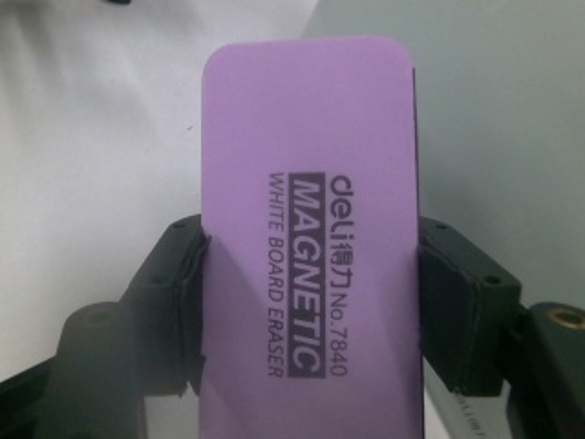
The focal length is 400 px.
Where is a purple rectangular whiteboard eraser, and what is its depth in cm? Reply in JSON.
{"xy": [311, 372], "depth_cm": 8.6}
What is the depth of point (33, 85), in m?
0.25
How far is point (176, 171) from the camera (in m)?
0.22
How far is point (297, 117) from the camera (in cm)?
9.0
